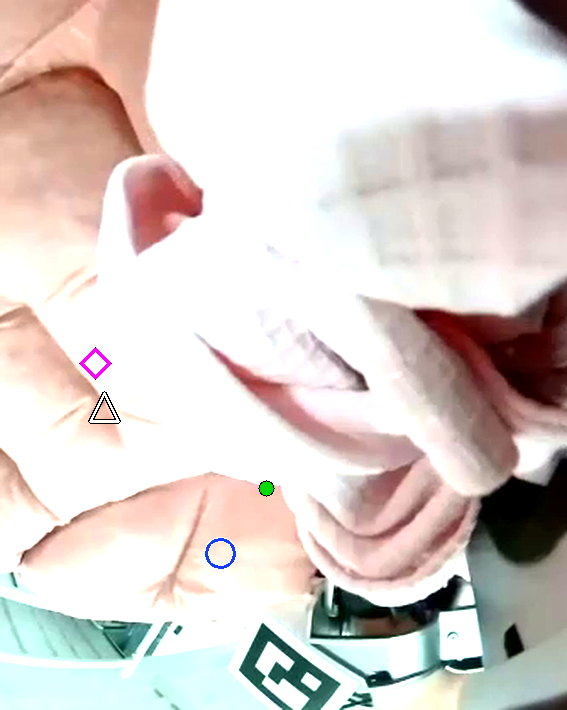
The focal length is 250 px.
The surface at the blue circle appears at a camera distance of 231mm.
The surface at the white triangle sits 221mm from the camera.
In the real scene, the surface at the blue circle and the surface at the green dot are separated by 85mm, point to point.
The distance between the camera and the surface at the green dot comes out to 246mm.
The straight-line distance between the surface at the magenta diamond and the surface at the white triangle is 54mm.
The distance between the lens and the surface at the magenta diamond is 191mm.
